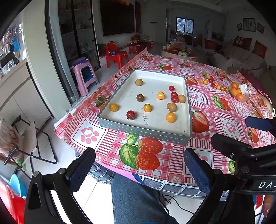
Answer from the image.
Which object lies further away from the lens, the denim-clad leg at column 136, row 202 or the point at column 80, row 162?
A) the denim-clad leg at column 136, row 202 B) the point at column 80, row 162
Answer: A) the denim-clad leg at column 136, row 202
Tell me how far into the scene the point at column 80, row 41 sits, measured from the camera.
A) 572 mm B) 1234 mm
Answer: B) 1234 mm
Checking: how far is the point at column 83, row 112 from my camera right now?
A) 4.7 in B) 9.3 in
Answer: B) 9.3 in
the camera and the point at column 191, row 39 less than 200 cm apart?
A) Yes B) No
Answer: B) No
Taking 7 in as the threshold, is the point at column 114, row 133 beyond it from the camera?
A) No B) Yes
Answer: B) Yes
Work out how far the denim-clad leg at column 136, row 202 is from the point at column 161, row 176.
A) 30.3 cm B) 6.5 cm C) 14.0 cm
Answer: C) 14.0 cm
